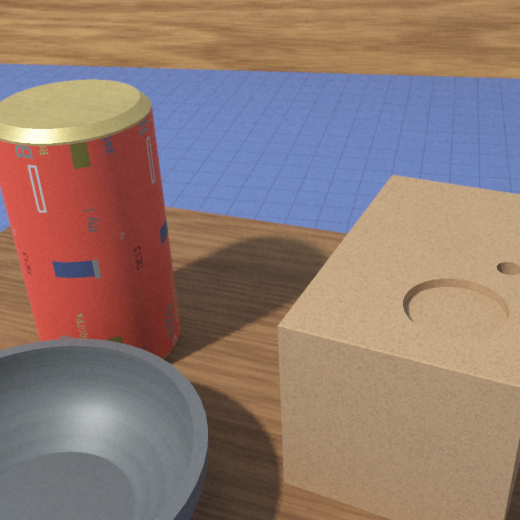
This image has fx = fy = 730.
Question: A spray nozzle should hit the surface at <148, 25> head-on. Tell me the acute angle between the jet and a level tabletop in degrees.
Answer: 0

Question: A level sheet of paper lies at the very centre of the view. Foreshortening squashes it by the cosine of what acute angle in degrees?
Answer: 58

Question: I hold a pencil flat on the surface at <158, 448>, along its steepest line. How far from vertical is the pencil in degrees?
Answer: 53

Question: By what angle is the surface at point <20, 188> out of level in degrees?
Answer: 90

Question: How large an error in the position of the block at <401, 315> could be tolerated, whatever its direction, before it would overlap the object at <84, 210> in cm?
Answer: 8

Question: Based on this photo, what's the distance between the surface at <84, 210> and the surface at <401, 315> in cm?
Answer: 13

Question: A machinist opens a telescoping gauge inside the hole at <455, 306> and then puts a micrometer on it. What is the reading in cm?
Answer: 3

